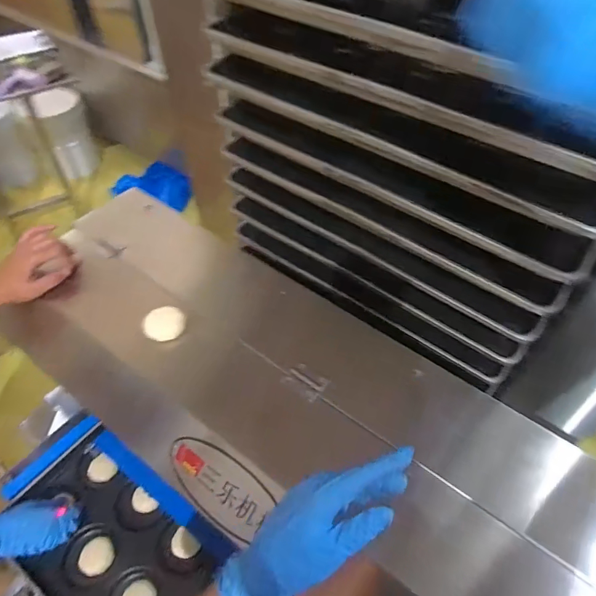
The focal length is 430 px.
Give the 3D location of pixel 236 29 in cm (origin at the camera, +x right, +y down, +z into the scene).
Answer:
(-9.0, -39.3, 65.8)

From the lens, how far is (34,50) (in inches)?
74.28

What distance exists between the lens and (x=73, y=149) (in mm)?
2415

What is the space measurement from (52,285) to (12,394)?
3.872 ft

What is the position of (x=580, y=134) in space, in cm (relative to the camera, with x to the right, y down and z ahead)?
(15.7, -9.0, 23.6)

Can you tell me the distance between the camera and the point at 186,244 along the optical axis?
1054mm

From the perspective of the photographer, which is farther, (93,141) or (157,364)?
(93,141)

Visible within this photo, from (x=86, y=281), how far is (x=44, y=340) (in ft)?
0.488

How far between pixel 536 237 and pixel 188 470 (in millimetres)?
629

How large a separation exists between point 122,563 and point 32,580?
15.2cm

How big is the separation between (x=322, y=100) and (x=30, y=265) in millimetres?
545

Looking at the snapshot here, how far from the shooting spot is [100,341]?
2.787ft

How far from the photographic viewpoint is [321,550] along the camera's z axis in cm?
34.9

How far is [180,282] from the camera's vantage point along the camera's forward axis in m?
1.129

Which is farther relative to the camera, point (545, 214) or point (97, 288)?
point (97, 288)

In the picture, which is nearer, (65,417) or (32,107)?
(65,417)

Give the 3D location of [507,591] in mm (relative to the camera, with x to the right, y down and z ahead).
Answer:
(329, 462, 650)

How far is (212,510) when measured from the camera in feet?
1.820

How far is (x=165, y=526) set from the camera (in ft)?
2.632

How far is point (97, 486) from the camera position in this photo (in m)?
0.858

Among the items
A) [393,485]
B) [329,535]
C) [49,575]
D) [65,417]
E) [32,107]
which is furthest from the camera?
[32,107]

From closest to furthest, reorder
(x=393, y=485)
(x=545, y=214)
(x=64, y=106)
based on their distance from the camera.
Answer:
(x=393, y=485)
(x=545, y=214)
(x=64, y=106)

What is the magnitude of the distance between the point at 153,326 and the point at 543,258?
0.613 meters
